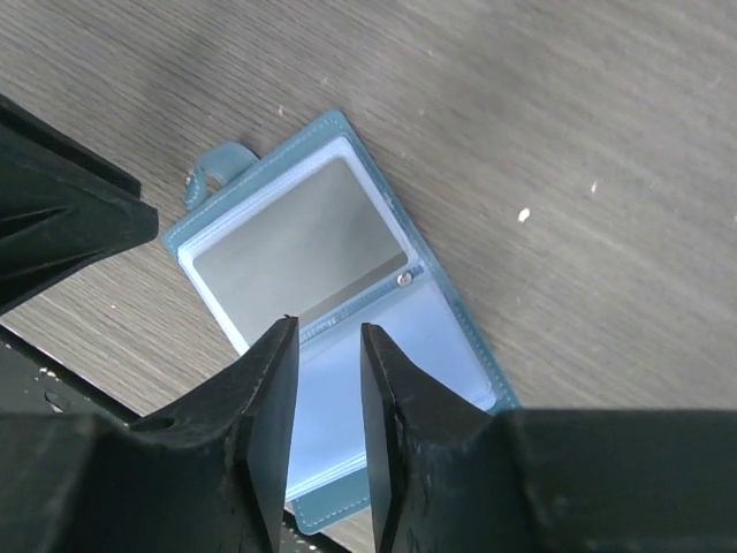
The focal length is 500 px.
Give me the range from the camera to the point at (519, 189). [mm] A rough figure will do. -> ~215 millimetres
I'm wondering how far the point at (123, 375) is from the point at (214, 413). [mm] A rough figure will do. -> ~207 millimetres
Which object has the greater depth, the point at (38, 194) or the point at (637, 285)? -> the point at (637, 285)
